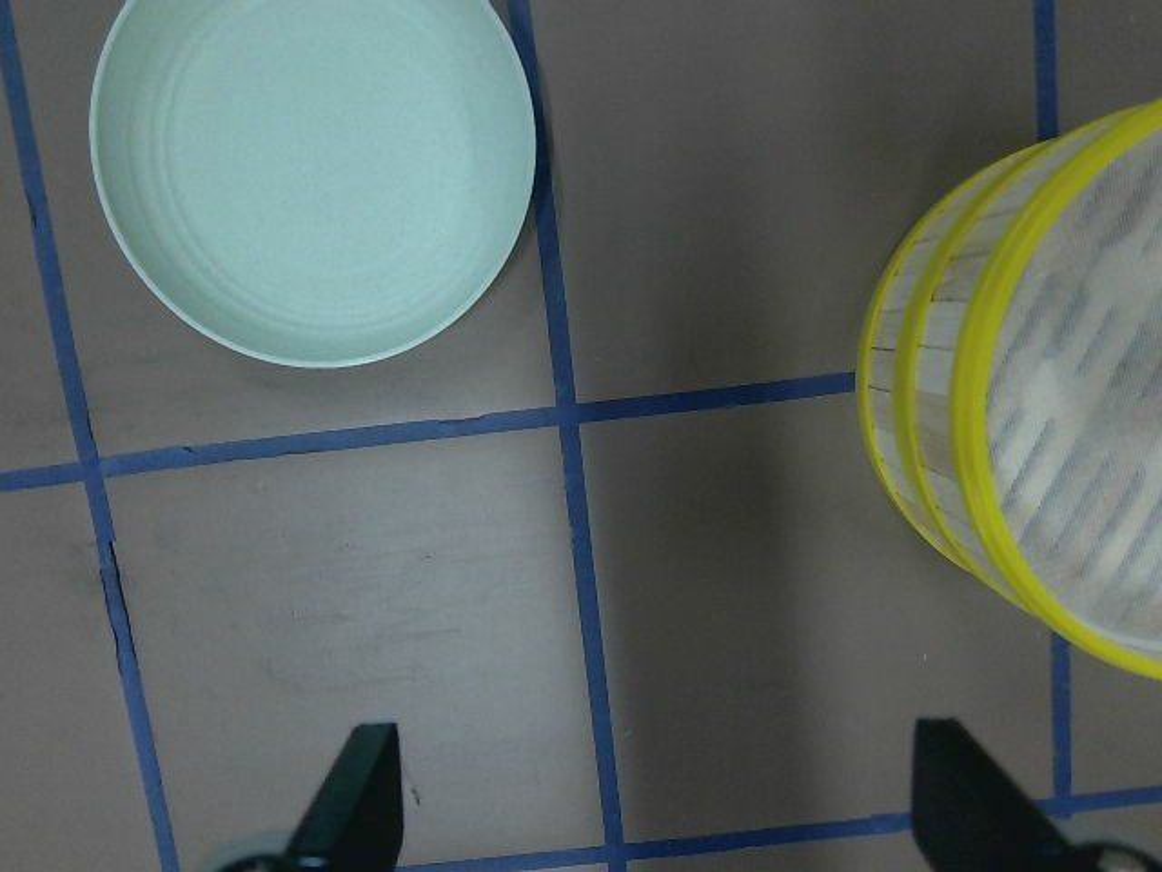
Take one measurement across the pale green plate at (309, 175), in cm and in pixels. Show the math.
Real size ≈ 19.9 cm
Edges: (97, 184), (532, 184)
Apparent size = 532 − 97 = 435 px
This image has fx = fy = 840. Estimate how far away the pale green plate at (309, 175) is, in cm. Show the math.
Distance = focal length × real size / apparent size = 840 × 19.9 / 435 = 38.4 cm
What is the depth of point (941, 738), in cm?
13.7
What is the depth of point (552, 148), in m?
0.40
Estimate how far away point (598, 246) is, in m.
0.41
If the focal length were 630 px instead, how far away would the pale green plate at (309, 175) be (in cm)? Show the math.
Distance = focal length × real size / apparent size = 630 × 19.9 / 435 = 28.8 cm
